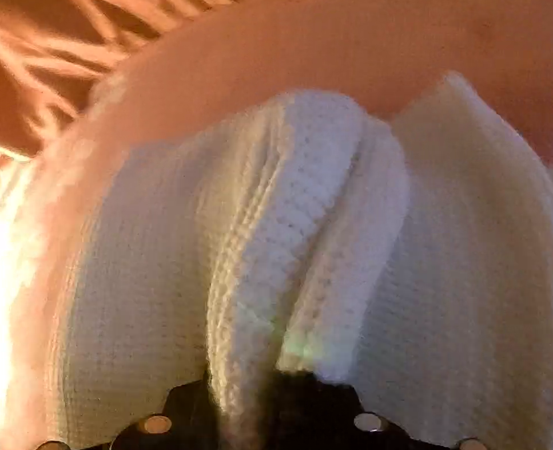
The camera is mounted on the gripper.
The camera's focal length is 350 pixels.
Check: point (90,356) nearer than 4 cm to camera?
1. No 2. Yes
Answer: 1. No
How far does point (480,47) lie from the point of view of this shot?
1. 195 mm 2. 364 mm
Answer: 1. 195 mm
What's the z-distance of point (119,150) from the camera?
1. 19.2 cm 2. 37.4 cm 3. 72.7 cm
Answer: 2. 37.4 cm
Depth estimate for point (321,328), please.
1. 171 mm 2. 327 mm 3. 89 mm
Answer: 3. 89 mm
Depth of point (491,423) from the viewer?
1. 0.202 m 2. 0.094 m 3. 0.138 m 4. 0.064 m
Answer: 2. 0.094 m
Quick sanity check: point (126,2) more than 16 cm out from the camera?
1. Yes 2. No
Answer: 1. Yes
